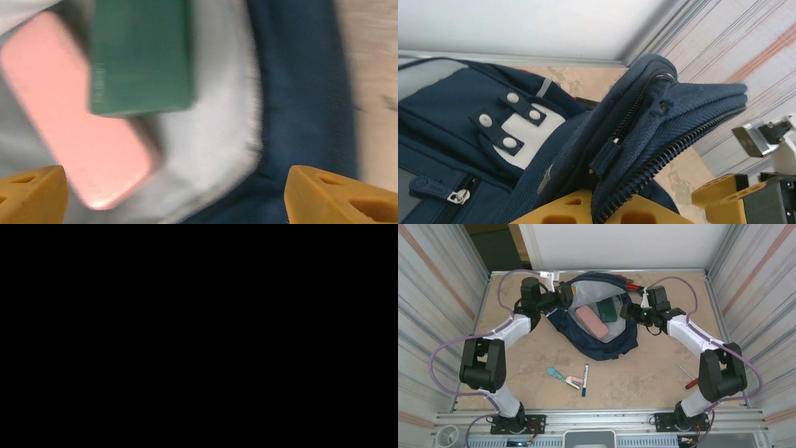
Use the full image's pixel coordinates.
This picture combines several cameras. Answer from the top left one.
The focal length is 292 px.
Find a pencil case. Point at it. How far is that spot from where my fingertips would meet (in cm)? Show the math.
Where the fingertips would meet: at (180, 185), depth ≈ 9.4 cm
Pencil case: at (71, 129), depth ≈ 22.4 cm
Ahead = object depth - fingertip depth = 22.4 - 9.4 = 13.0 cm
Right of the fingertips ≈ -8.3 cm
Down from the fingertips ≈ 0.6 cm
Total distance = √(ahead² + right² + down²) = √(13.0² + (-8.3)² + 0.6²) = 15.4 cm
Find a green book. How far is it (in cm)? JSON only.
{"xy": [142, 39], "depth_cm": 19.4}
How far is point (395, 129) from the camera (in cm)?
16.7
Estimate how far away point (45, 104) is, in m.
0.23
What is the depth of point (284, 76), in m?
0.19
